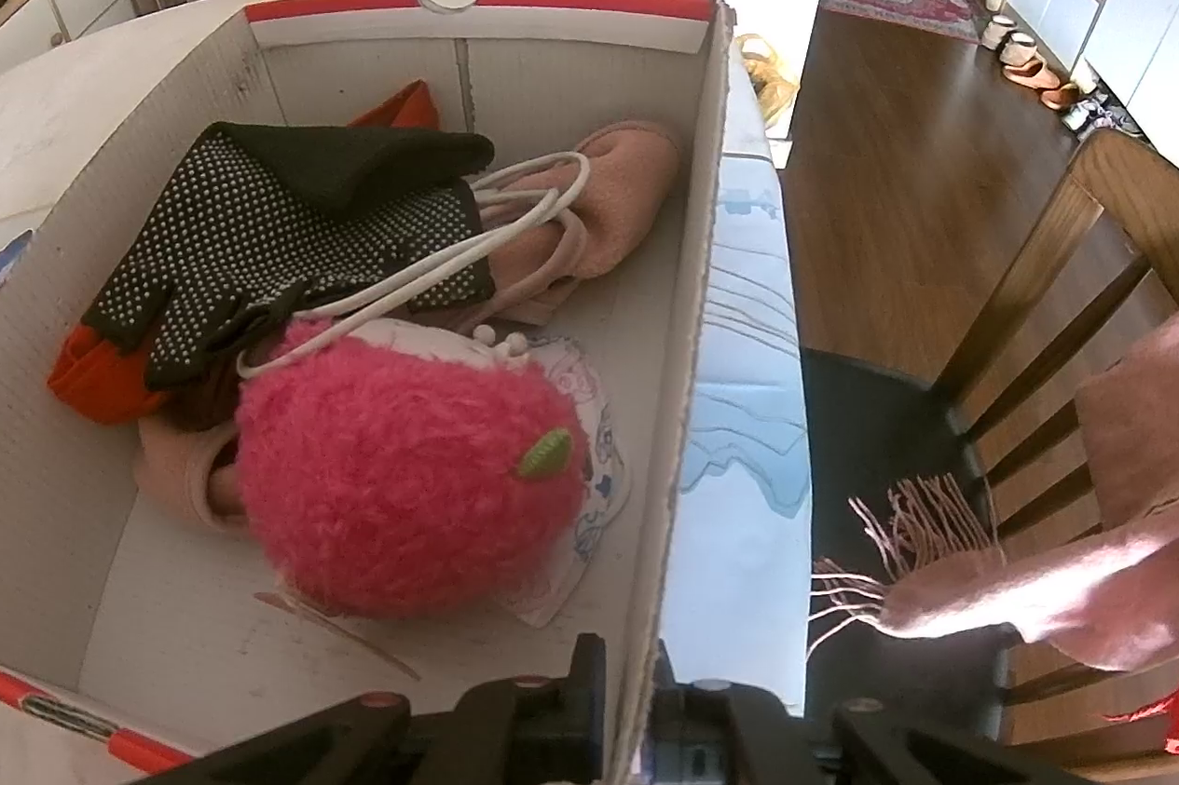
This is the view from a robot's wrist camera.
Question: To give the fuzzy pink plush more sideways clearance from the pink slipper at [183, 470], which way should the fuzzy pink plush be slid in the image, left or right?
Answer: Right

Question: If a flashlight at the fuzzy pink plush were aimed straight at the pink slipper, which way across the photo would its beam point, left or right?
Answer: Left

